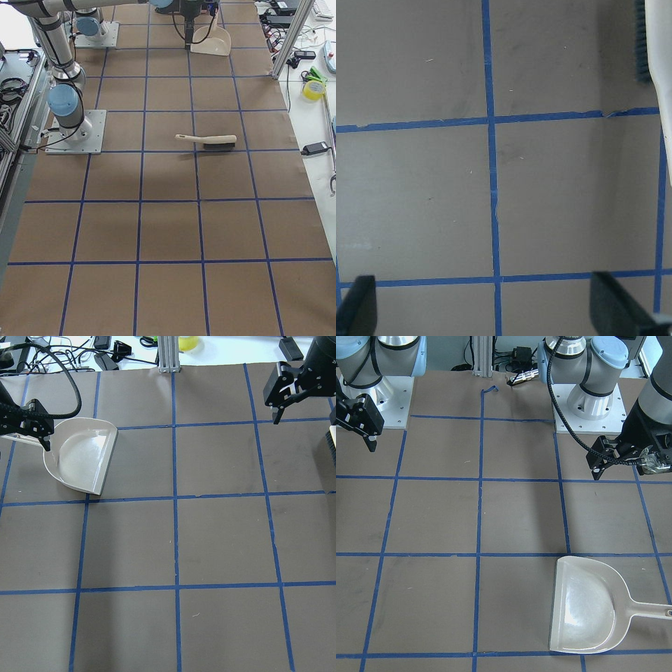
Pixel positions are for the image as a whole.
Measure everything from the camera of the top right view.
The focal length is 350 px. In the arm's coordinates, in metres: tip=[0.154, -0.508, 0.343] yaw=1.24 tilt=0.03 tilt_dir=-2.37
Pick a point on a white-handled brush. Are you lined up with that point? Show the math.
White-handled brush: at (663, 63)
Where the gripper would land: (471, 173)
Offset right in the picture ≈ 0.232 m
Offset up in the picture ≈ 0.139 m
Picture right, in the arm's axes = (cos(yaw), sin(yaw)) = (cos(1.24), sin(1.24)) = (0.325, 0.946)
Picture up, in the arm's axes = (-sin(yaw), cos(yaw)) = (-0.946, 0.325)
Move = offset right × picture right + offset up × picture up = 0.232 × (0.325, 0.946) + 0.139 × (-0.946, 0.325) = (-0.056, 0.265) m
Goal = tip + move = (0.154, -0.508) + (-0.056, 0.265) = (0.098, -0.243) m
Distance to move = √((-0.056)² + 0.265²) = 0.271 m
Lined up (within 0.02 m)? 0.271 ≥ 0.02, so no
